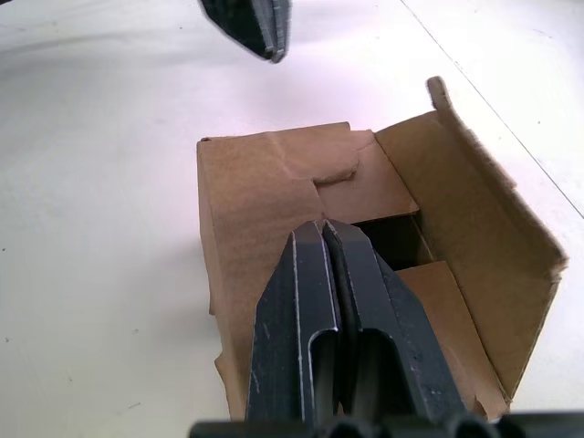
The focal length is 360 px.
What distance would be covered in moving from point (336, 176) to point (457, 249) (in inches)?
1.75

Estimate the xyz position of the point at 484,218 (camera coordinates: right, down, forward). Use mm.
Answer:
(50, 0, 91)

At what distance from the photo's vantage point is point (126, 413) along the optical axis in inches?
5.32

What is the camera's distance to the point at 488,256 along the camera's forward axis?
9.2 cm

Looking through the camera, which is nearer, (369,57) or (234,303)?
(234,303)

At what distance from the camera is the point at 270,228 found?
0.108 metres

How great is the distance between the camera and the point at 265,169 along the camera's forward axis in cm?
11.9

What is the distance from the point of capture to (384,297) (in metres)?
0.065

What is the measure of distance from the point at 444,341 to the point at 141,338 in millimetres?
117

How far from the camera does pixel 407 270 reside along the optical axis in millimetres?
110

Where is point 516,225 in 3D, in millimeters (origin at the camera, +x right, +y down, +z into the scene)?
(52, 2, 81)

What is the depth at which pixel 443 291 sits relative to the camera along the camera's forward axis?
0.104m

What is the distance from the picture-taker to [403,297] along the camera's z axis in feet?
0.218

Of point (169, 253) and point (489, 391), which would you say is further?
point (169, 253)

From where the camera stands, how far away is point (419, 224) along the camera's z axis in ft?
0.398

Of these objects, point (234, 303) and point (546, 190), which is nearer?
point (234, 303)

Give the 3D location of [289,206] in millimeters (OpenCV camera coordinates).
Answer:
(-1, -4, 113)

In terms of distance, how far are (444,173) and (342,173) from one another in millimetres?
33

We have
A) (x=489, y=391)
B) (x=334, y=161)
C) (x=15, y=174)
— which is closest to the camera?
(x=489, y=391)

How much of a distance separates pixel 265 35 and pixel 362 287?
3.14 inches

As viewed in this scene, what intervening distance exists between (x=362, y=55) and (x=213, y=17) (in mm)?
183

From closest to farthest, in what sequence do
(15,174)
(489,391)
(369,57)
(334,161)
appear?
1. (489,391)
2. (334,161)
3. (15,174)
4. (369,57)

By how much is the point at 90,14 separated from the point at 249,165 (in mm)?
226
